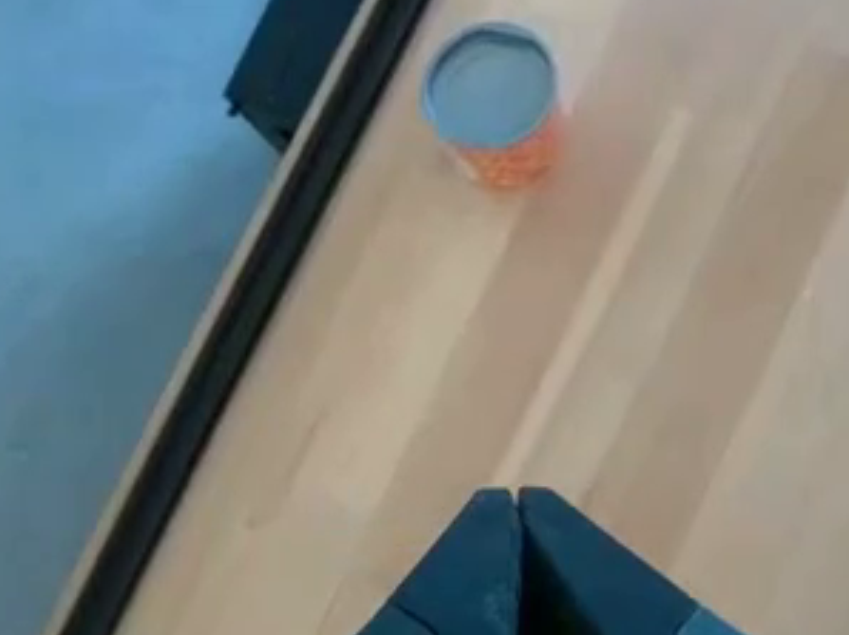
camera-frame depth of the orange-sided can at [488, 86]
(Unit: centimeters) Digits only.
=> 44.0
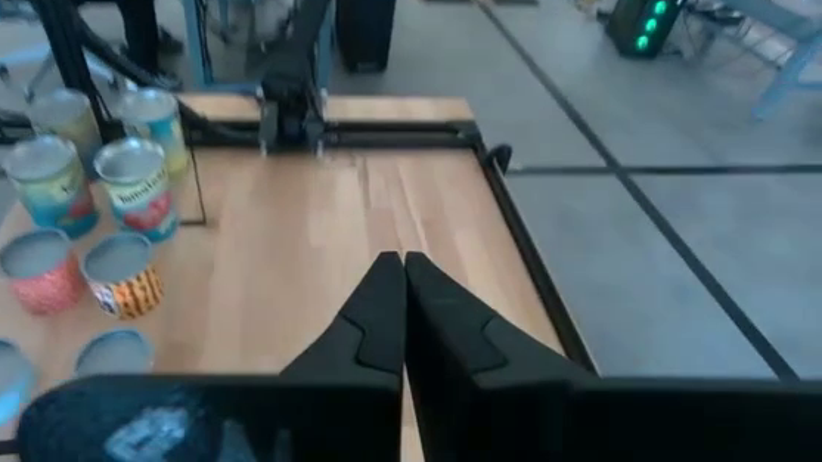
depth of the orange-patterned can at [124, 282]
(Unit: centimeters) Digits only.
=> 43.2
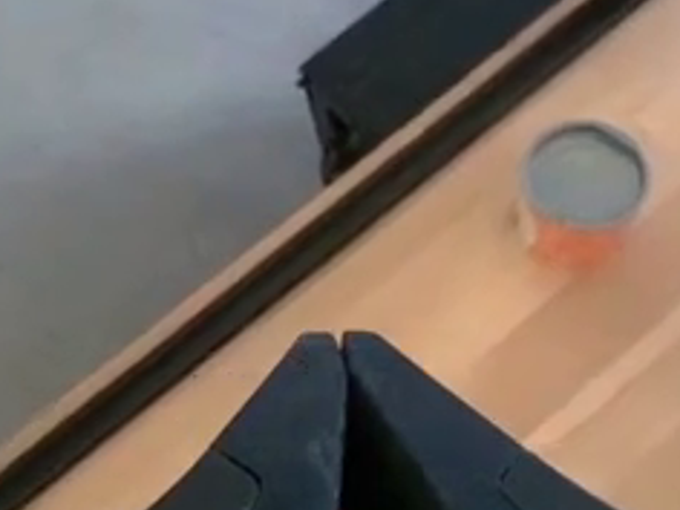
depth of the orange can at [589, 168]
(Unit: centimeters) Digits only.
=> 49.4
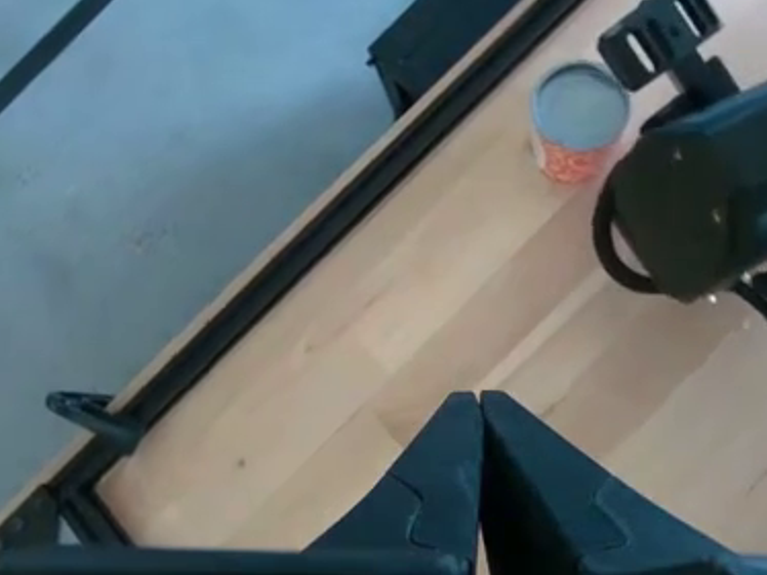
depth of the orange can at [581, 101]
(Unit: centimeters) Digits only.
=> 43.2
